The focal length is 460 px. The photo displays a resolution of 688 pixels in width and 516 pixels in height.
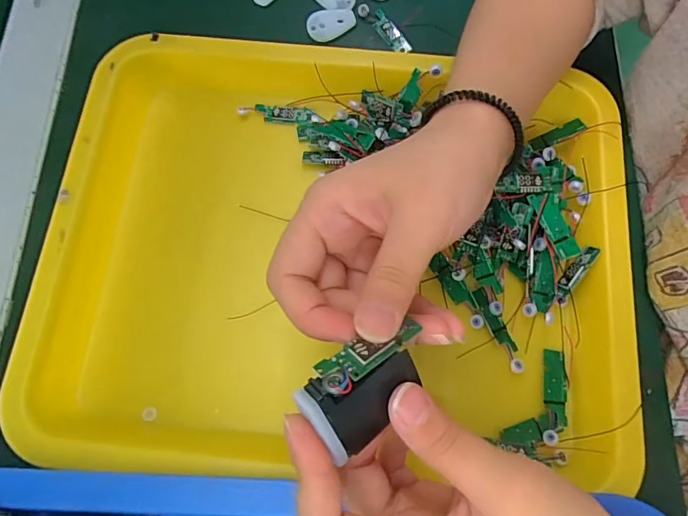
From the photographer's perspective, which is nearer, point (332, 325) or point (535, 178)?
point (332, 325)

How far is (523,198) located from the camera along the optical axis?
268 millimetres

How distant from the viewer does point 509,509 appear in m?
0.142

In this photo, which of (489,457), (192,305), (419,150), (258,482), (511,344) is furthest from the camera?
(192,305)

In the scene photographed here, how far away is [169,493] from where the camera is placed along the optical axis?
22.5 cm

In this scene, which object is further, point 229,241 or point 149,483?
point 229,241

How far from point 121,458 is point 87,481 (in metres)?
0.017

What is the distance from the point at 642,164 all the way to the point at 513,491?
0.834 feet

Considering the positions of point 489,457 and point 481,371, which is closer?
point 489,457

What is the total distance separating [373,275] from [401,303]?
0.55 inches

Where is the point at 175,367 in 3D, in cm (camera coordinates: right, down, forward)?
(-10.3, 6.7, 28.6)

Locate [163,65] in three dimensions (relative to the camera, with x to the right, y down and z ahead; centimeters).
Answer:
(-12.0, -12.8, 30.9)

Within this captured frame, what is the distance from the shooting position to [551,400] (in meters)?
0.254

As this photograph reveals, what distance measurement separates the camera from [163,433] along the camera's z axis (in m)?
0.257

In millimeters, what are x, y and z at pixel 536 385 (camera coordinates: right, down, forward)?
(111, 74, 262)

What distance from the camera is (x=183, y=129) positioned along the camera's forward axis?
0.308 meters

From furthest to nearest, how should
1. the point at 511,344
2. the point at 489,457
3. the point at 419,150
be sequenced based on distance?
the point at 511,344 > the point at 419,150 > the point at 489,457

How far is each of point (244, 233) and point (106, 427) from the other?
0.442 ft

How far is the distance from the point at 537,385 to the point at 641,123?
0.587 feet

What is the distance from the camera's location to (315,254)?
177mm

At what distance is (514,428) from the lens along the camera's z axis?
254 mm

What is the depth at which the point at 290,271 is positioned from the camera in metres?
0.174

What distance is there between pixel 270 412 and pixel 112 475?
84mm
